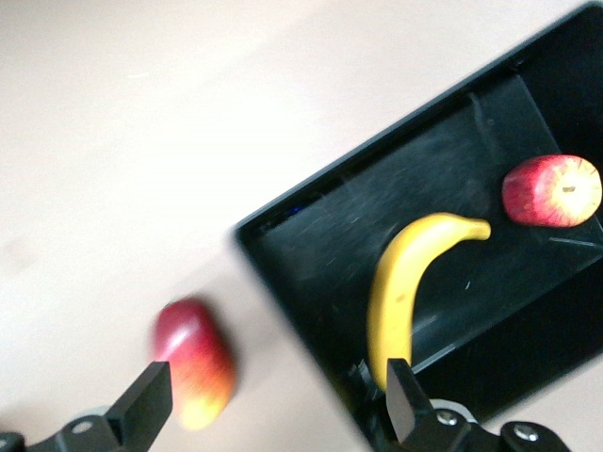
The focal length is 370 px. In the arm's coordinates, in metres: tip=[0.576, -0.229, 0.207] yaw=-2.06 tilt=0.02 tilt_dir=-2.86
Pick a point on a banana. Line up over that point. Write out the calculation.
Banana: pixel (399, 293)
Where the gripper would land: (291, 269)
Error right in the picture: about 0.100 m
Error up in the picture: about -0.016 m
Picture right, in the arm's axes = (cos(yaw), sin(yaw)) = (cos(-2.06), sin(-2.06)) = (-0.470, -0.883)
Picture up, in the arm's axes = (-sin(yaw), cos(yaw)) = (0.883, -0.470)
Move = error right * picture right + error up * picture up = 0.100 * (-0.470, -0.883) + (-0.016) * (0.883, -0.470) = (-0.061, -0.081) m
Target = tip + move = (0.576, -0.229) + (-0.061, -0.081) = (0.515, -0.310) m
Length of the move = sqrt((-0.061)^2 + (-0.081)^2) = 0.101 m
Lined up already (within 0.02 m)? 0.101 >= 0.02, so no
